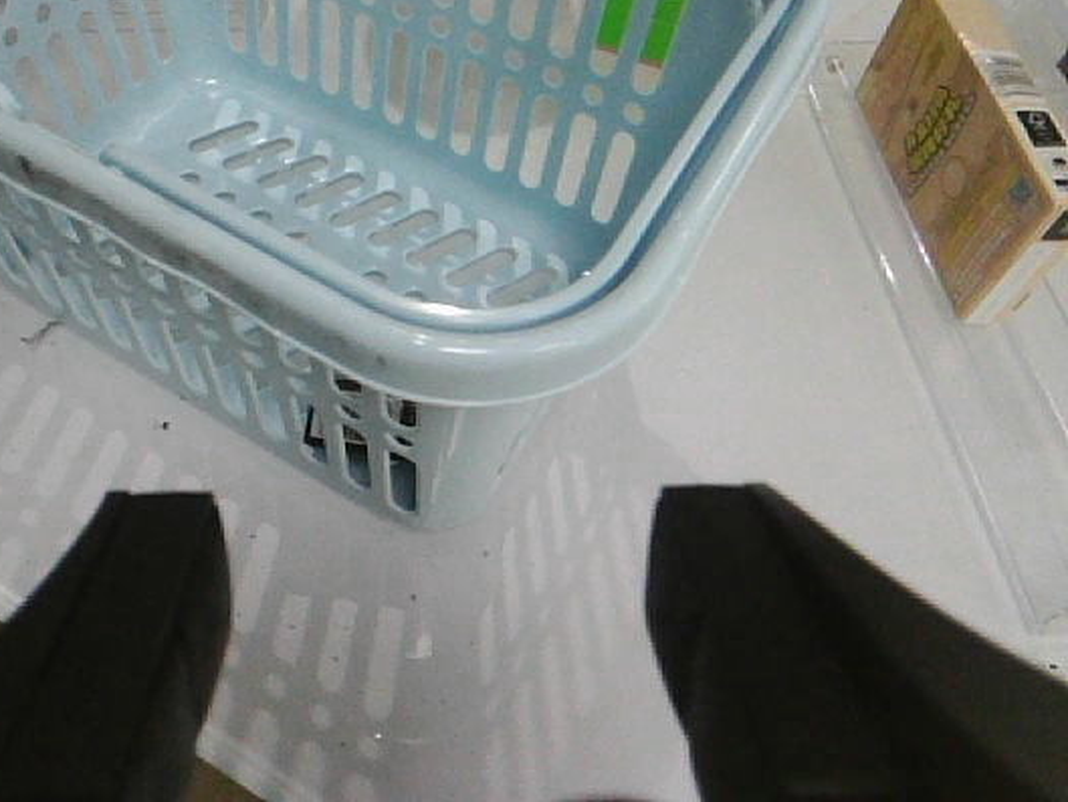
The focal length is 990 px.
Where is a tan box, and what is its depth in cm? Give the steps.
Position in the image: (968, 130)
Edge pixels: (893, 176), (1047, 104)
Size in the image = √((1047 - 893)² + (176 - 104)²) = 170 px
True size ≈ 8.4 cm
Distance from the camera = focal length × true size / size in the image = 990 × 8.4 / 170 = 48.9 cm
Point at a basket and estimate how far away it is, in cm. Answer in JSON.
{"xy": [366, 130], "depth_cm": 50.3}
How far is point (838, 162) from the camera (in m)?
0.528
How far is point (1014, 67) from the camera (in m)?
0.444
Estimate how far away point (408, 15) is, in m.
0.446
